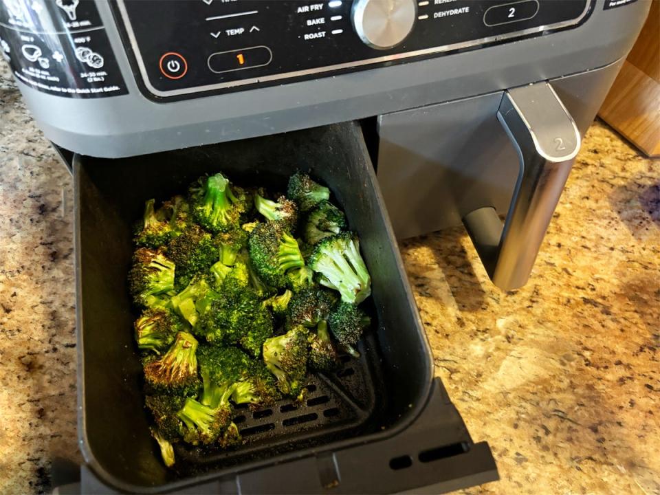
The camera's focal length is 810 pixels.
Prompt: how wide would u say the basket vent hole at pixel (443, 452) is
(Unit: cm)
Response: 0.6

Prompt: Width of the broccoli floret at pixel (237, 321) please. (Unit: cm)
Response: 4.5

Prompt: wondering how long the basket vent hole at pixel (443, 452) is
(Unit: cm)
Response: 2.5

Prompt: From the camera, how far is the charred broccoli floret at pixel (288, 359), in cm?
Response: 51.1

